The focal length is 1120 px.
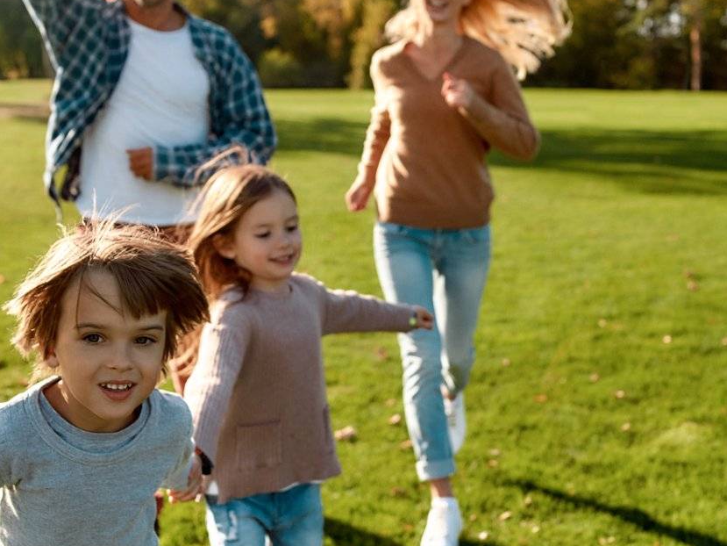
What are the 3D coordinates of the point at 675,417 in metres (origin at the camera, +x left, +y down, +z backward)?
(-1.94, 0.89, -6.97)

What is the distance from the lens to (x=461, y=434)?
606cm

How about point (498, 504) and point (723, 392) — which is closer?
point (498, 504)

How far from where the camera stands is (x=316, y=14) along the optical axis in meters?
63.1

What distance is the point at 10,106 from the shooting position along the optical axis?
33700 mm

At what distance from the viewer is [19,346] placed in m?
2.76

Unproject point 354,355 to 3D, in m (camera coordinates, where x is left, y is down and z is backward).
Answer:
(0.06, 0.61, -8.32)

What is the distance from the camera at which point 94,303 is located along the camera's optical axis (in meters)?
2.54

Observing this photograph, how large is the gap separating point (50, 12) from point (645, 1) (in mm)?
66165

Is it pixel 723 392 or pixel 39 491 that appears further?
pixel 723 392

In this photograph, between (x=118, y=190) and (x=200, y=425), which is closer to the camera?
(x=200, y=425)

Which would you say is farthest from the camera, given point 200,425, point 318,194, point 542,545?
point 318,194

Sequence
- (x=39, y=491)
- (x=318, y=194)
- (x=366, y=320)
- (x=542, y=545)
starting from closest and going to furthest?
(x=39, y=491) < (x=366, y=320) < (x=542, y=545) < (x=318, y=194)

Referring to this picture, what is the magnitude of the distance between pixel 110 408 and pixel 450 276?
3036 mm

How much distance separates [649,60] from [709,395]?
5664 cm

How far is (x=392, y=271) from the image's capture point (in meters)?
5.28

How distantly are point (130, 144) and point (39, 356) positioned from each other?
1830mm

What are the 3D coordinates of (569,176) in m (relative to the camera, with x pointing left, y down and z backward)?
(-3.53, -1.65, -19.03)

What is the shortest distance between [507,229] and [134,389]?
11506 millimetres

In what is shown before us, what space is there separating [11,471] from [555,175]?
57.1 feet

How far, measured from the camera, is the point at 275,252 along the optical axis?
11.5ft

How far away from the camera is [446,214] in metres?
5.22

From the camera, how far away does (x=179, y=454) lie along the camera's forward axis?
2800 mm
